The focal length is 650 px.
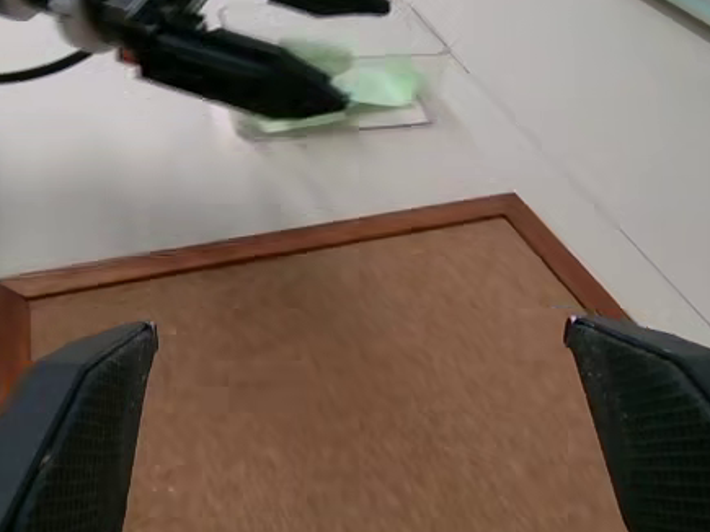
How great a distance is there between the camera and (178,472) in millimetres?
231

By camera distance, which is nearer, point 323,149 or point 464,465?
point 464,465

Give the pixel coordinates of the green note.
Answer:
(350, 84)

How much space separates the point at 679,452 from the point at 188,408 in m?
0.208

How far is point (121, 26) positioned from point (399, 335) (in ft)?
0.563

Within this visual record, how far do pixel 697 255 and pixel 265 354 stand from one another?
0.870 feet

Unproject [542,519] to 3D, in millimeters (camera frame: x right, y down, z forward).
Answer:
(68, 92, 236)

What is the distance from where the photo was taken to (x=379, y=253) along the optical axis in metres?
0.338

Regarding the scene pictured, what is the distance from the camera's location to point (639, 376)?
0.282 feet

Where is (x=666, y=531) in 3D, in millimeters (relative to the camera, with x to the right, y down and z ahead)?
(37, 32, 79)

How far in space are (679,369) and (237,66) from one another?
7.49 inches

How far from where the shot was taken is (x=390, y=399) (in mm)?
268

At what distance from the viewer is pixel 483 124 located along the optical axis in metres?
0.476

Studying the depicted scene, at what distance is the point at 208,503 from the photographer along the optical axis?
0.733 ft

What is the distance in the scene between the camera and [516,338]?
0.302 meters

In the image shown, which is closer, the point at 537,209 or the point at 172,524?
the point at 172,524

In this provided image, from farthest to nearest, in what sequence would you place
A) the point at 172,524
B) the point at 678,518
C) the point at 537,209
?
the point at 537,209, the point at 172,524, the point at 678,518

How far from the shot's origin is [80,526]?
6.6cm
